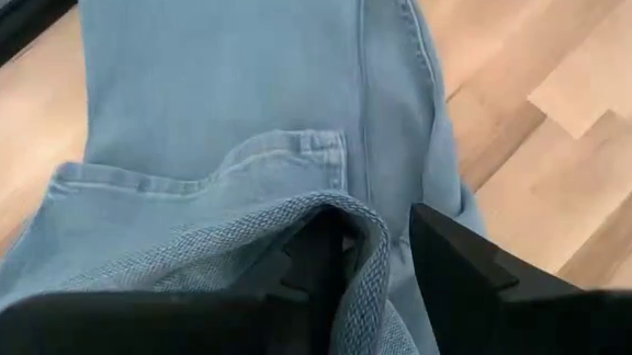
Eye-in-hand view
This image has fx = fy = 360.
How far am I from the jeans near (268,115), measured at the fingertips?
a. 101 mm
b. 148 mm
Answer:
b
